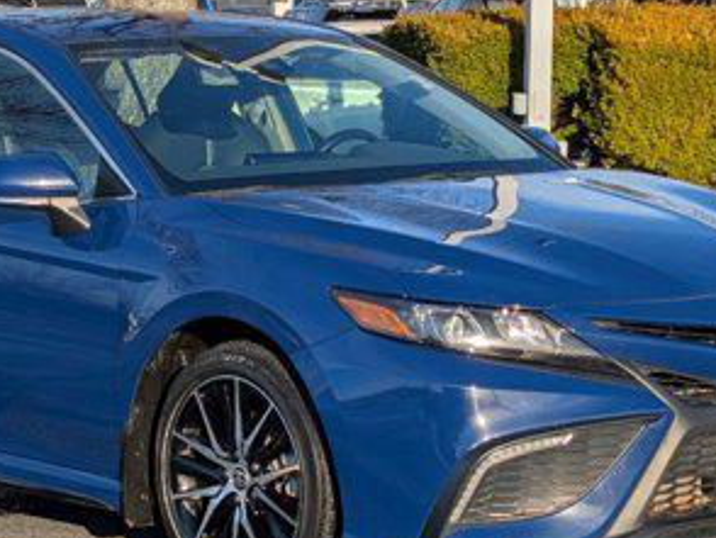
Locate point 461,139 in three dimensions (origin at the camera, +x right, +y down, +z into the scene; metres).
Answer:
(0.32, -0.40, 7.09)

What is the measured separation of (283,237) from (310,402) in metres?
0.48

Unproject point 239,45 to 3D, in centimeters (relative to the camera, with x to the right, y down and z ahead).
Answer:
(-37, -70, 709)

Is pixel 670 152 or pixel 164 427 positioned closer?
pixel 164 427

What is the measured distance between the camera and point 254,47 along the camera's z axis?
23.3 feet

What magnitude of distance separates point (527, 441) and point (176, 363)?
1.13 metres

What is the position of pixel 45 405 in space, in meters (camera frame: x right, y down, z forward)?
(-0.87, 0.38, 6.31)

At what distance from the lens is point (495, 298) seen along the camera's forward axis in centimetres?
548

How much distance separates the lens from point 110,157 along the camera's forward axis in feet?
20.9

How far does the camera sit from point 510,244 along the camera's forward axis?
574 cm

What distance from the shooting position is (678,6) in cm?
1965

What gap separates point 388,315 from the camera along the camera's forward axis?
18.1 ft

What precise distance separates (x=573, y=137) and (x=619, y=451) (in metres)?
13.7

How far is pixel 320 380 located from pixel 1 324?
1.24 m

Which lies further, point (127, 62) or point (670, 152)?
point (670, 152)

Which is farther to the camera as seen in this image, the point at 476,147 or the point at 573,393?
the point at 476,147

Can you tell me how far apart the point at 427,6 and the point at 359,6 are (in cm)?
411

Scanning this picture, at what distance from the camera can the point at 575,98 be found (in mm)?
18923

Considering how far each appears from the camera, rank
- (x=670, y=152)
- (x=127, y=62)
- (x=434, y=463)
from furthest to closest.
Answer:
(x=670, y=152), (x=127, y=62), (x=434, y=463)

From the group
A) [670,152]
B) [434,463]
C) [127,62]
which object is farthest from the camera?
[670,152]

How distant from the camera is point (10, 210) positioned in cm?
648

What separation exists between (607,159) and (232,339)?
12713 mm

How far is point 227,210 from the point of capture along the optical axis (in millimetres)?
6049
